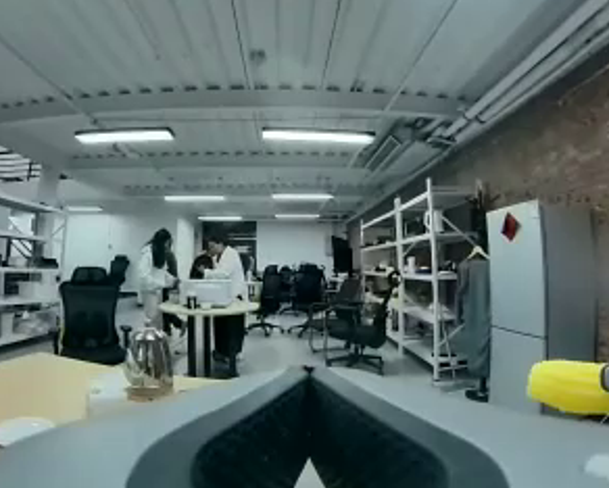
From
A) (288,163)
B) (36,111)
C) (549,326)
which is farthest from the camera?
(288,163)

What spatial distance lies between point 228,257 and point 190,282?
2.511ft

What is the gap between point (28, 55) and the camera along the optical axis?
1877 millimetres

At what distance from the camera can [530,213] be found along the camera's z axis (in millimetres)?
1683

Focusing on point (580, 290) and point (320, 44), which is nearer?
point (580, 290)

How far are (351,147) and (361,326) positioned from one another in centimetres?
261.6

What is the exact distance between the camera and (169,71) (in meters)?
2.462

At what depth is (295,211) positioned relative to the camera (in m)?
5.587

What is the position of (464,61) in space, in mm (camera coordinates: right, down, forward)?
(1410, -1578, 2310)

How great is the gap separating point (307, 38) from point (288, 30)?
171mm

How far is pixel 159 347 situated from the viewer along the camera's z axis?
2.953ft

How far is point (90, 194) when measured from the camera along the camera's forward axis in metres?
4.700

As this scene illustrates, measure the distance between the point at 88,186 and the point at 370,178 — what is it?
482.5 centimetres

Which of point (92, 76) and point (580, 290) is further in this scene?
point (92, 76)

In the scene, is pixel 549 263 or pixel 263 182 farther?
pixel 263 182

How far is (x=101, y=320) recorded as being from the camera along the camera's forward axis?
7.909 ft

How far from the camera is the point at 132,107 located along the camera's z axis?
2.740 meters

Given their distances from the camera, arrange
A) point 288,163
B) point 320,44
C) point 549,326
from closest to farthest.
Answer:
point 549,326 → point 320,44 → point 288,163

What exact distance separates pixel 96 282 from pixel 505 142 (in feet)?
13.025

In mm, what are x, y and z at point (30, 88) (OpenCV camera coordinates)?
(-2818, -1532, 2356)

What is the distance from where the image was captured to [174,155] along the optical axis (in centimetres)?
453.5

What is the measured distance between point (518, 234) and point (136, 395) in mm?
2163

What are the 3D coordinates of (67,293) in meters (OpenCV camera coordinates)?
(-1.991, 0.449, 2.285)
